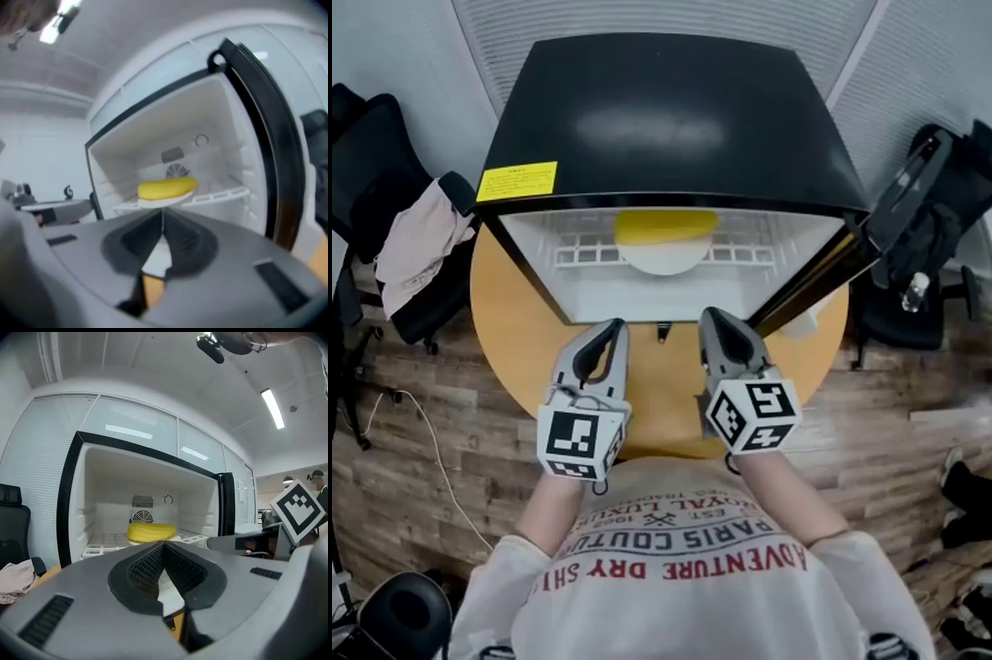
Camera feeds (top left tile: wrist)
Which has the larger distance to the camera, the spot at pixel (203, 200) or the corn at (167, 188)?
The corn at (167, 188)

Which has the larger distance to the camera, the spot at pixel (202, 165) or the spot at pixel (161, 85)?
The spot at pixel (161, 85)

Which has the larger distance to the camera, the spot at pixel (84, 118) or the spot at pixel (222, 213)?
The spot at pixel (84, 118)

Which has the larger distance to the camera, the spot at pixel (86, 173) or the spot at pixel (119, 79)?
The spot at pixel (86, 173)

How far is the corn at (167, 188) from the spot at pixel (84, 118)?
About 2480 mm

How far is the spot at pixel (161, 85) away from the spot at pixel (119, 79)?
About 868 mm

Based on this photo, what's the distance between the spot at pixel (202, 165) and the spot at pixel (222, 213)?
About 189 mm

